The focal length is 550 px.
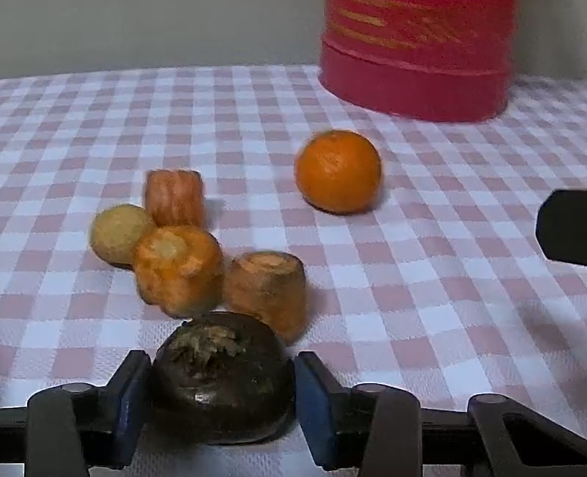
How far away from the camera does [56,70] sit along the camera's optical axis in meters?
0.451

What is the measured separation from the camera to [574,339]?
0.197 meters

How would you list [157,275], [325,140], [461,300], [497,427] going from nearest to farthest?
[497,427], [157,275], [461,300], [325,140]

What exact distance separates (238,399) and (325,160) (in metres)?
0.141

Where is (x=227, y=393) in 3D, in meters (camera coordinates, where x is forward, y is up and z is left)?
(0.132, -0.039, 0.016)

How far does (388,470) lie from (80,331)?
14.3cm

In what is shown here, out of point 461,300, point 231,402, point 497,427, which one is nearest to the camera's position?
point 497,427

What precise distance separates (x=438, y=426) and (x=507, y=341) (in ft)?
0.373

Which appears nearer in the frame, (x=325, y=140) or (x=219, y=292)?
(x=219, y=292)

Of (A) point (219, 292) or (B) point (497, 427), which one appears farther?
(A) point (219, 292)

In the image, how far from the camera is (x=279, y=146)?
321mm

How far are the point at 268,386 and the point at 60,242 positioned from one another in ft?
0.461

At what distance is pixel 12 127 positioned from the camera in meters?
0.331

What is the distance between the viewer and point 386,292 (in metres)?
0.216

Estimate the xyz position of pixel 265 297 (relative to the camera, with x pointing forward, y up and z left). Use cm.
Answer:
(17.7, -1.9, 0.9)

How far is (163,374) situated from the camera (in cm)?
13.6

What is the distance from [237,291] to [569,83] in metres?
0.462

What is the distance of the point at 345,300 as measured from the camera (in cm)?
21.1

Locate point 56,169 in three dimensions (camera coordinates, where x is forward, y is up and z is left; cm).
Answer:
(28.5, 3.9, 13.2)

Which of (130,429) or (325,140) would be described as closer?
(130,429)

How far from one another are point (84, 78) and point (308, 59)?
0.651 feet

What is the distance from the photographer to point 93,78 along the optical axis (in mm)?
411

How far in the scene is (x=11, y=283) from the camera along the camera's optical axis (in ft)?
0.670
